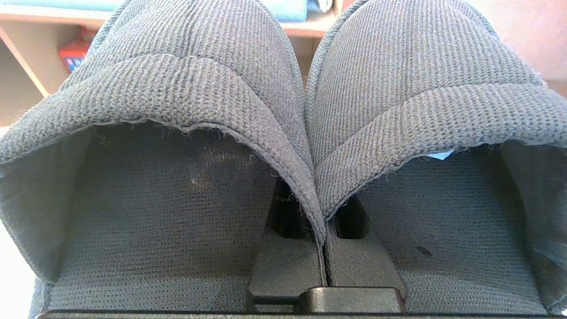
<question>Depth estimate for point x=291, y=18, please. Measure in mm. Just the number.</question>
<answer>655</answer>
<question>distance camera point x=500, y=26
Measure in mm. Just the number.</question>
<answer>1126</answer>
<question>Find the distance between point x=500, y=26 and point x=291, y=18. Measure in mm. Just the number.</question>
<answer>997</answer>
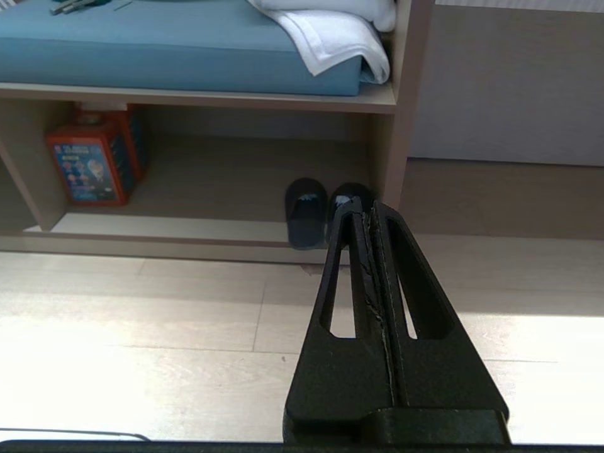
<question>Depth estimate for the slippers near x=306, y=211, please. Measure in mm. Just the number.</question>
<answer>1022</answer>
<question>distance camera point x=504, y=299
Measure in mm. Just the number.</question>
<answer>926</answer>
<question>Find the distance between point x=16, y=389 and the slippers near x=306, y=211. Measure in mm. Just the number.</question>
<answer>684</answer>
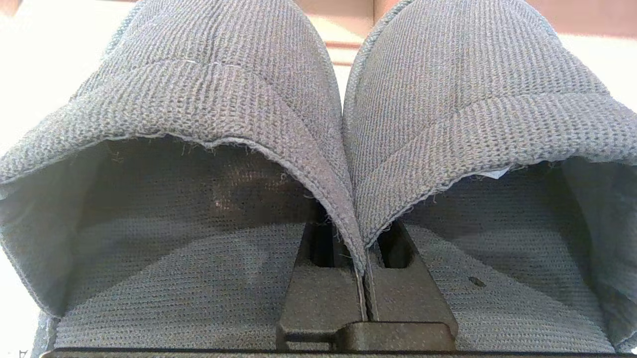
<question>Depth estimate for point x=85, y=51, please. Measure in mm. Just the number.</question>
<answer>745</answer>
<question>distance camera point x=582, y=45
Measure in mm. Just the number.</question>
<answer>788</answer>
<question>Find the distance between point x=346, y=47 and point x=85, y=51. Measure in mm. Just the number.</question>
<answer>611</answer>
